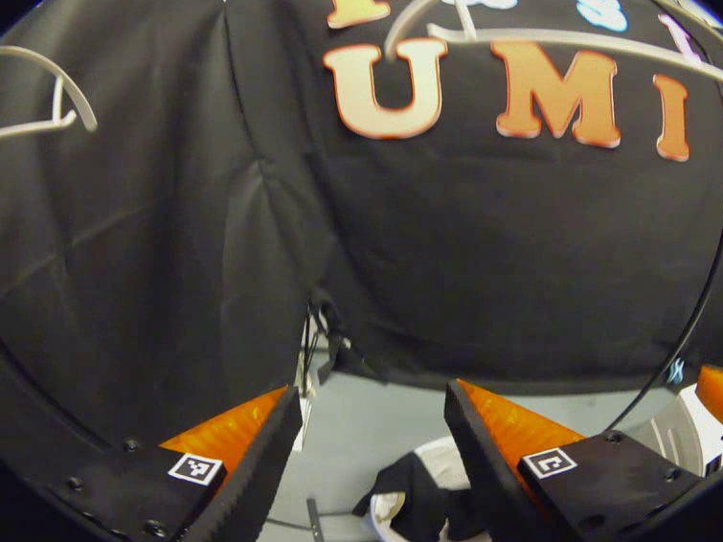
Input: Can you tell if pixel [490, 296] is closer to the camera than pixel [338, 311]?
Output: Yep.
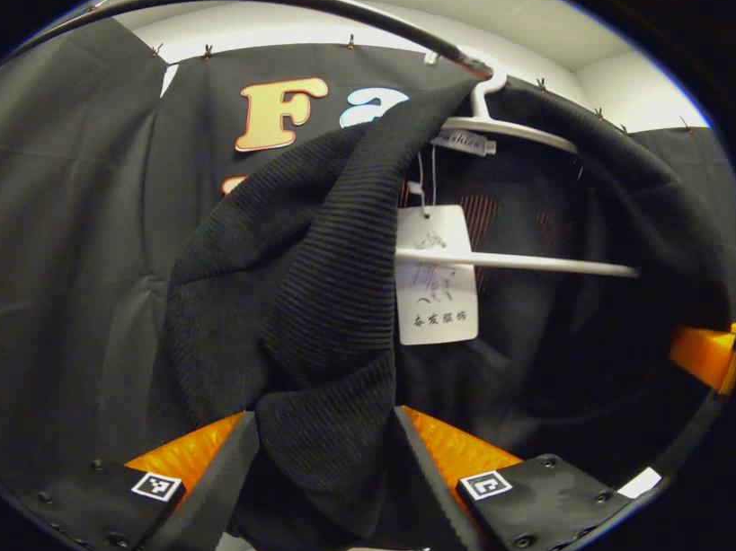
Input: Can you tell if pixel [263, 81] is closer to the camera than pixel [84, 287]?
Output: Nope.
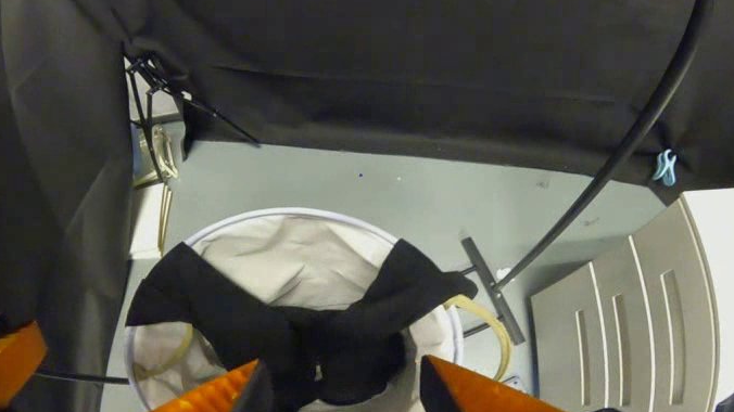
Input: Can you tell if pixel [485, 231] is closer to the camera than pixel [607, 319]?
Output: Nope.
